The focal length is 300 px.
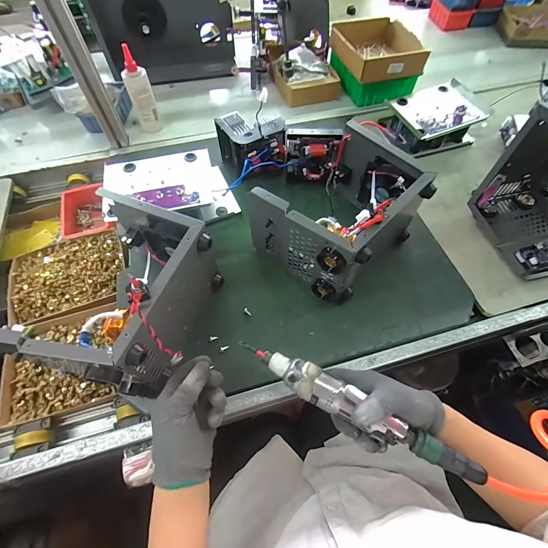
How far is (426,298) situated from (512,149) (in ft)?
0.917

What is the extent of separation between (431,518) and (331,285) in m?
0.292

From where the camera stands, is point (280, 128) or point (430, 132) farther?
point (430, 132)

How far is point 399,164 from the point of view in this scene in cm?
48.6

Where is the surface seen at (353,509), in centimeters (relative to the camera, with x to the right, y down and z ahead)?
(9.2, 27.2, 34.7)

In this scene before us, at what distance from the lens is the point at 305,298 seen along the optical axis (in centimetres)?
51.2

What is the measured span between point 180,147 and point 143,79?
15.2cm

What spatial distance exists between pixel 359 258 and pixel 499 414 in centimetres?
100.6

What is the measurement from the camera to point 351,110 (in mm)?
794

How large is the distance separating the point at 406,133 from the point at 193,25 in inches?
25.62

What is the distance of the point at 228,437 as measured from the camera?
60.3 cm

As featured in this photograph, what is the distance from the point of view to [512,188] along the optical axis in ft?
1.999

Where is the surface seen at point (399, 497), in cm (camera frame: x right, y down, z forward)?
(15.7, 27.9, 37.5)

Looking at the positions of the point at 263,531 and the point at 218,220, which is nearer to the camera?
the point at 263,531

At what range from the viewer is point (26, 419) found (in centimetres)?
46.1

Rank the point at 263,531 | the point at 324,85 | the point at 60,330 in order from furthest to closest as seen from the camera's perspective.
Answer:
the point at 324,85 → the point at 60,330 → the point at 263,531

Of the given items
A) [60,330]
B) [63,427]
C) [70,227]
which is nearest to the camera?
[63,427]

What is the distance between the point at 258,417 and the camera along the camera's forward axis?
0.626 metres

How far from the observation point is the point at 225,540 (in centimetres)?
42.3

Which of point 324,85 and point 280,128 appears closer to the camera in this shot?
point 280,128

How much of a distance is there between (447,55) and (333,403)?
126.1 centimetres

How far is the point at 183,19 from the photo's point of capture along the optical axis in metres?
0.812

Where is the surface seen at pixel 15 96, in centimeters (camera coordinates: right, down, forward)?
(-68.3, -46.8, 79.5)
